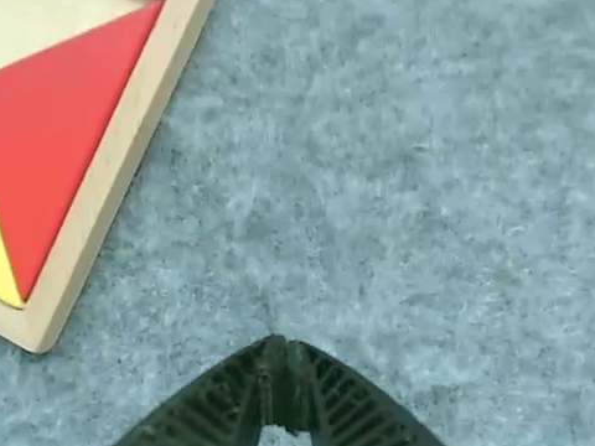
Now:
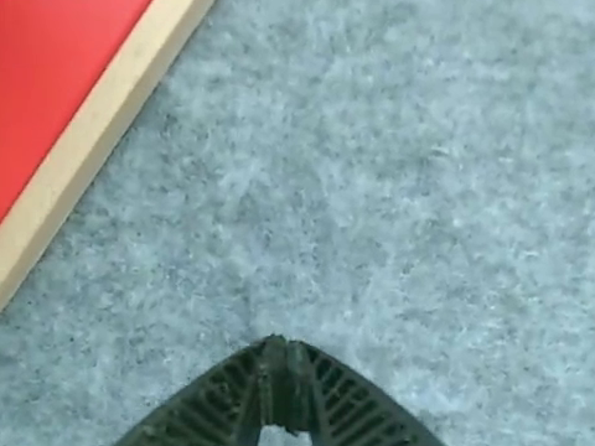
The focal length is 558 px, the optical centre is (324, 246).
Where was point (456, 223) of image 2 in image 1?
[445, 211]
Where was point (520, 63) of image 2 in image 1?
[483, 55]
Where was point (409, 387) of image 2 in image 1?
[422, 365]
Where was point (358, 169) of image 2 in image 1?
[349, 174]
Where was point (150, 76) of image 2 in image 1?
[150, 118]
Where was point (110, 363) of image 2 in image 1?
[156, 378]
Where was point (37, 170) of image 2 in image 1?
[67, 217]
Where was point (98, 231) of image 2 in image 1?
[128, 263]
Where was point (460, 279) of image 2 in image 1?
[456, 260]
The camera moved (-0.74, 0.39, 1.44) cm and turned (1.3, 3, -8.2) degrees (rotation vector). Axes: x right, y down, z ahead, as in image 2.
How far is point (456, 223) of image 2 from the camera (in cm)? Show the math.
Same point in image 1: (445, 211)
Lens distortion: small
Corrected for the turn = (445, 211) rotated by (-1.3, -3, 8.2) degrees = (418, 239)
Disparity in x = 418 − 456 = -38 px
Pixels from centre = 418 − 324 = 94 px
Depth = (focal length × move right − pixels from centre × move ahead) / disparity = (558 × (-0.74) − 94 × 1.44) / (-38) = (-412.92 − 135.36) / (-38) = -548.28 / (-38) = 14.4 cm
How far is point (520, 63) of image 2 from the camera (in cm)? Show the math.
Same point in image 1: (483, 55)
Lens distortion: small
Corrected for the turn = (483, 55) rotated by (-1.3, -3, 8.2) degrees = (475, 94)
Disparity in x = 475 − 520 = -45 px
Pixels from centre = 475 − 324 = 151 px
Depth = (focal length × move right − pixels from centre × move ahead) / disparity = (558 × (-0.74) − 151 × 1.44) / (-45) = (-412.92 − 217.44) / (-45) = -630.36 / (-45) = 14.0 cm
